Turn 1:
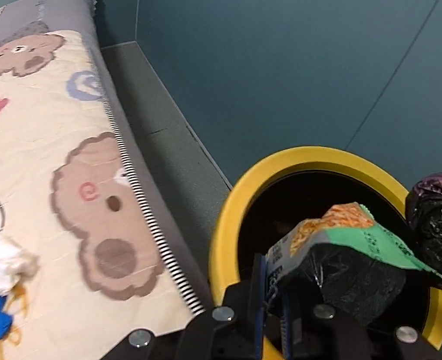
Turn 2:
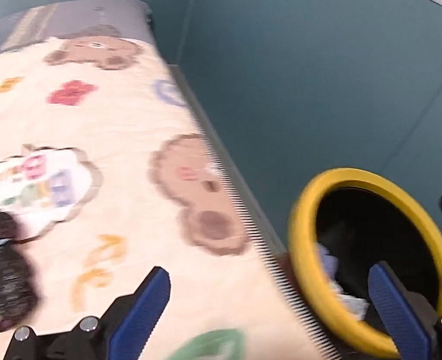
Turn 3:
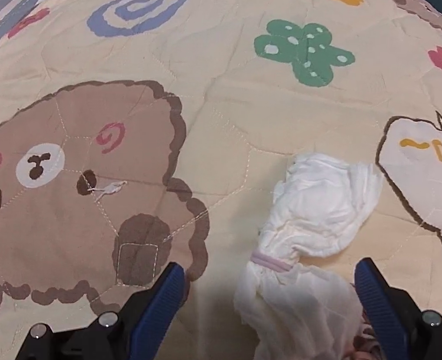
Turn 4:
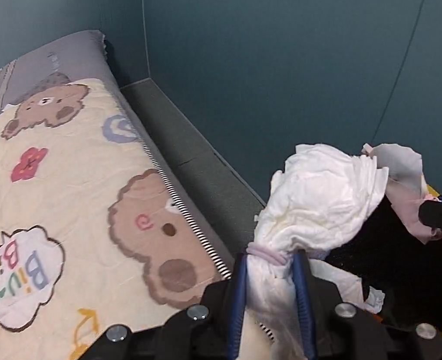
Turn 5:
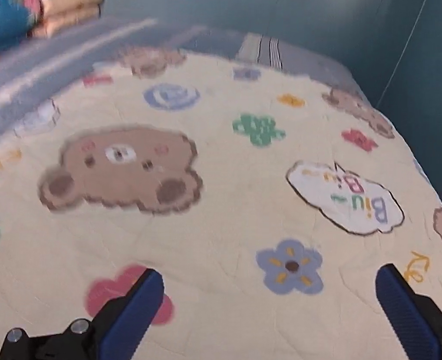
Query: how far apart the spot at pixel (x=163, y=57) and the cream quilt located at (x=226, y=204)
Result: 53.2 cm
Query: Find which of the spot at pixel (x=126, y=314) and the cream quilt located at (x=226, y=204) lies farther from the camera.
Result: The cream quilt located at (x=226, y=204)
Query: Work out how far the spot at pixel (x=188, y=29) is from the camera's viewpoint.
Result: 133.1 cm
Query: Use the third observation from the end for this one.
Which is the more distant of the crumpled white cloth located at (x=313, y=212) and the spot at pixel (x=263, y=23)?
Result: The spot at pixel (x=263, y=23)
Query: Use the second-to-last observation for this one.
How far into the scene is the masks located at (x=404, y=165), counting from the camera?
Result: 15.7 cm
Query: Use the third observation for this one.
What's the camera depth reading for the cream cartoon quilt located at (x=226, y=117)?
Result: 18.0 cm
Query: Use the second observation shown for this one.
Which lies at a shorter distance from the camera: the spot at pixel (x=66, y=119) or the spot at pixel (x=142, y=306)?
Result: The spot at pixel (x=142, y=306)
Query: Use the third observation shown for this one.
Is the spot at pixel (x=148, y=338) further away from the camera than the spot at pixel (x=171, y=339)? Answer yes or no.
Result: No
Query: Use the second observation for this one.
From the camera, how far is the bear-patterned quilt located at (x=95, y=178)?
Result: 29.6 cm
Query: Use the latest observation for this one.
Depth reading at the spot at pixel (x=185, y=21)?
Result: 154.5 cm
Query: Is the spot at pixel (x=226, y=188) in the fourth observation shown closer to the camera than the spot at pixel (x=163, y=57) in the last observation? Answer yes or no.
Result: No
